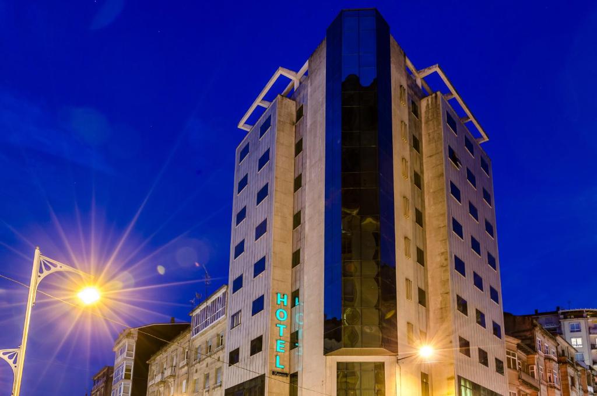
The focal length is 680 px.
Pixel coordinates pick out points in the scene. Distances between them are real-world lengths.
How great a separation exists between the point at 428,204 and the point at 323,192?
34.4 ft

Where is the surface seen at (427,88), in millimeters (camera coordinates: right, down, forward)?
(11979, -10167, 62938)

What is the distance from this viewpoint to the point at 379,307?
46094 mm

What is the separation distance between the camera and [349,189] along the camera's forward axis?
49625 mm

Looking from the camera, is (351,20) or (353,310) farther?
(351,20)

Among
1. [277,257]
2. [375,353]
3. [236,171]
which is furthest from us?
[236,171]

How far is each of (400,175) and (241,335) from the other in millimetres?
18493

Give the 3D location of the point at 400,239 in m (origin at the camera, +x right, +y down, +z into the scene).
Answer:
(7.67, 3.12, 51.12)

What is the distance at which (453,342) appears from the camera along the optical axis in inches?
2016

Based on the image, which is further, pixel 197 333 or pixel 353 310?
pixel 197 333

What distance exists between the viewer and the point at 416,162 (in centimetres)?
5728

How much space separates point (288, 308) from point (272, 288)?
1953 millimetres

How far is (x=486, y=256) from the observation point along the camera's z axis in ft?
205

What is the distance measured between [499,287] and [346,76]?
26.0m

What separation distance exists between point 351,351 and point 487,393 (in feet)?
52.7

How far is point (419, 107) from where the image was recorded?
60.1 meters

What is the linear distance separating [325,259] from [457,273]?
40.9 feet

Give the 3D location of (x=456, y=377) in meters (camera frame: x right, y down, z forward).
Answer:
(11.59, 13.16, 49.88)

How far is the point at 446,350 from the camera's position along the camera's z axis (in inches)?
2002

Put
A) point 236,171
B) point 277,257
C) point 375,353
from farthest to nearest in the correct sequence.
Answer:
point 236,171
point 277,257
point 375,353

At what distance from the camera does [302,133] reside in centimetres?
5778

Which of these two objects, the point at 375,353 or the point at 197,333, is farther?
the point at 197,333

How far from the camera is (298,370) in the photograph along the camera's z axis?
161ft
